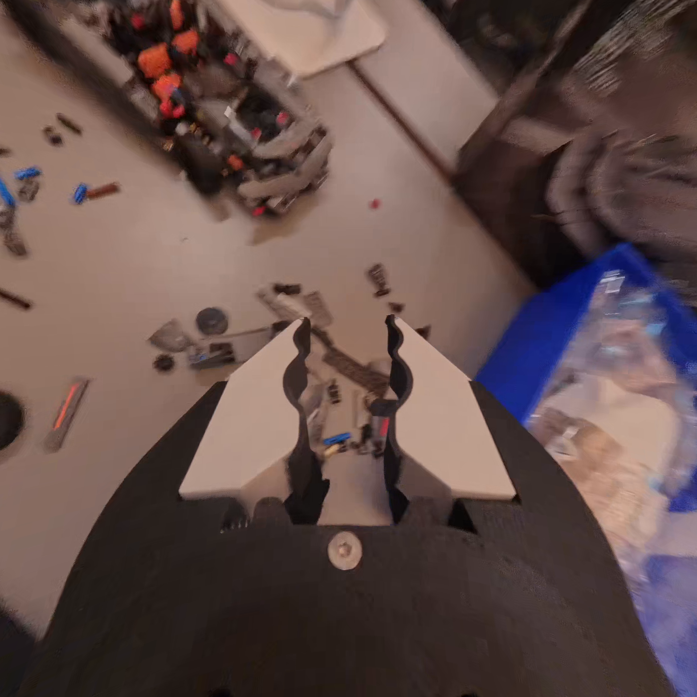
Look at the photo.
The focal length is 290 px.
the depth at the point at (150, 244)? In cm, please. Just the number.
23.4

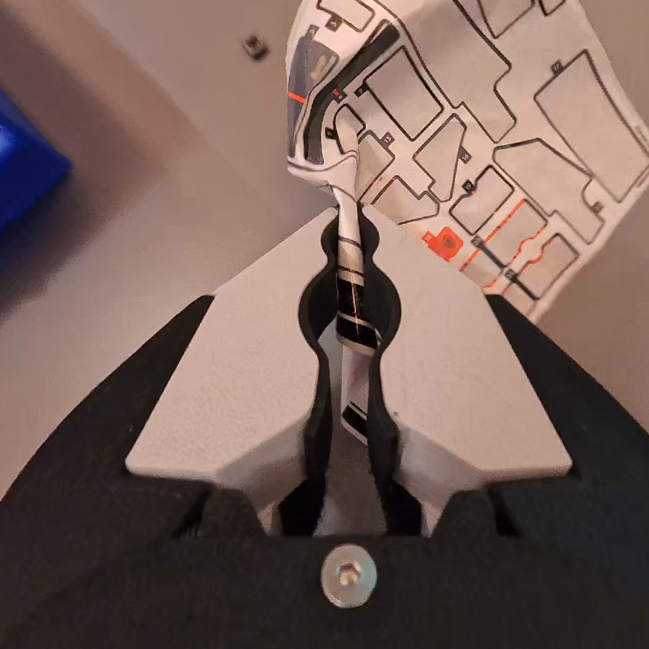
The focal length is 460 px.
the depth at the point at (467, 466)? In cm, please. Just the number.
6.6

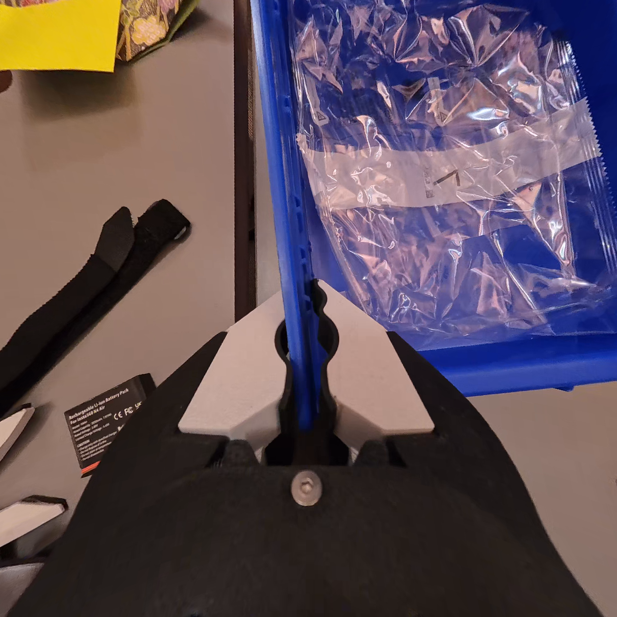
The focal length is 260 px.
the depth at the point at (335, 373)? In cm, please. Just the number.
7.8

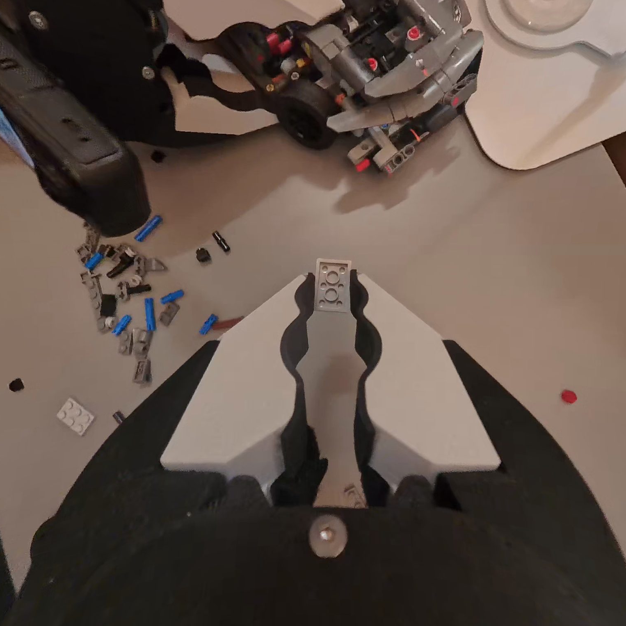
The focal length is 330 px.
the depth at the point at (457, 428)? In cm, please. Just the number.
6.8

